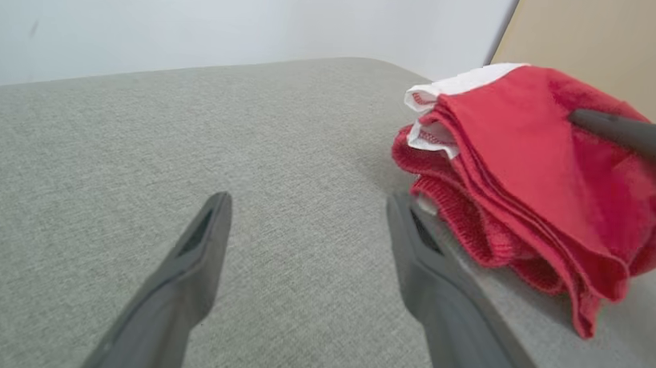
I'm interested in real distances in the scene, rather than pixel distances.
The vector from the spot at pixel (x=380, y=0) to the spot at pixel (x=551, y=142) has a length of 0.58 m.
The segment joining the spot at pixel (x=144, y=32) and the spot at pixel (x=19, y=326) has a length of 0.43 m.
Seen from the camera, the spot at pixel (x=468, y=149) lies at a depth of 0.22 m.
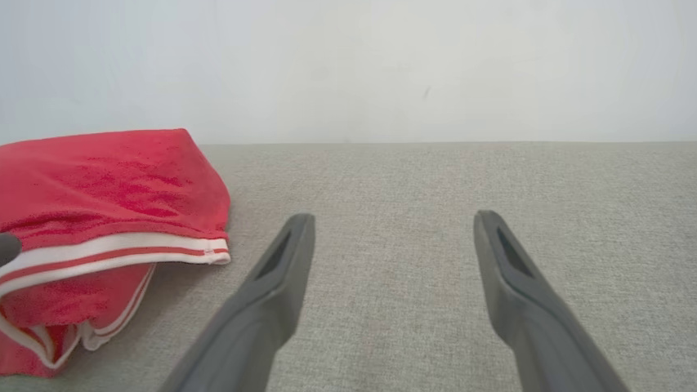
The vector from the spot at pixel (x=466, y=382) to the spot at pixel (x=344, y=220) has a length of 0.13 m.
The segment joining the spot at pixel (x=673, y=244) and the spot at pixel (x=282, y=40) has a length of 0.46 m.
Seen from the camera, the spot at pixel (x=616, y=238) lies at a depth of 0.21 m.
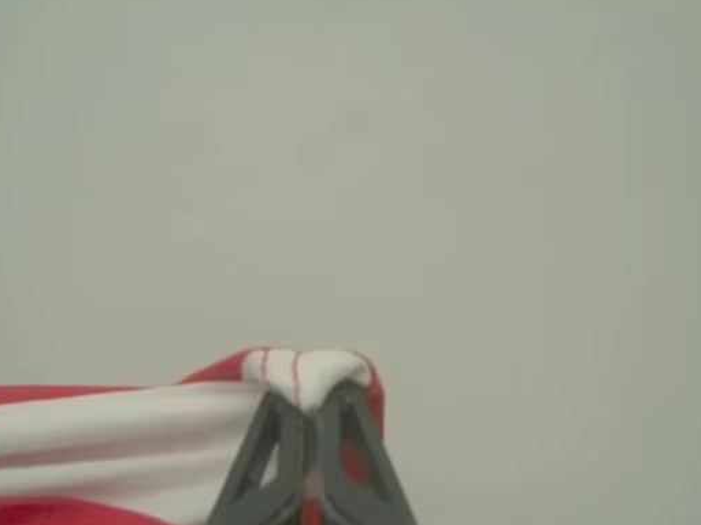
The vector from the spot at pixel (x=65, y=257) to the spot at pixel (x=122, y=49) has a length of 0.15 m.
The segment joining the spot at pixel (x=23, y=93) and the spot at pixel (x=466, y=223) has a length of 0.31 m.
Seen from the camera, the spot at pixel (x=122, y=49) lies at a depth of 0.46 m.
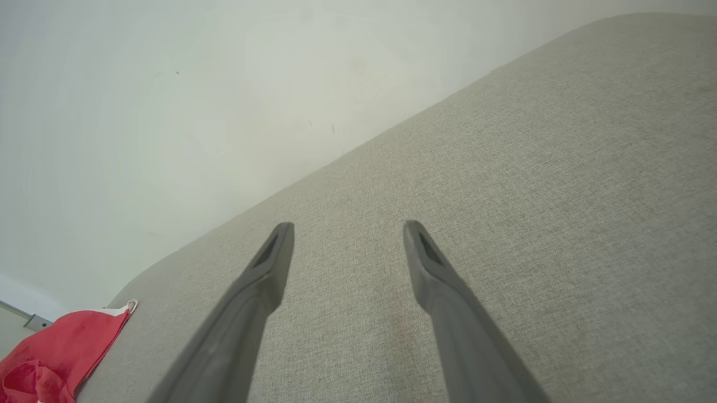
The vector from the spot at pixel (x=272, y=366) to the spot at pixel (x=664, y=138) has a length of 0.30 m.
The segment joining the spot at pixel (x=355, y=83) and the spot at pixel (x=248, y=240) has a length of 0.34 m.
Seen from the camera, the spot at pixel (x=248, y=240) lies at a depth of 0.35 m.
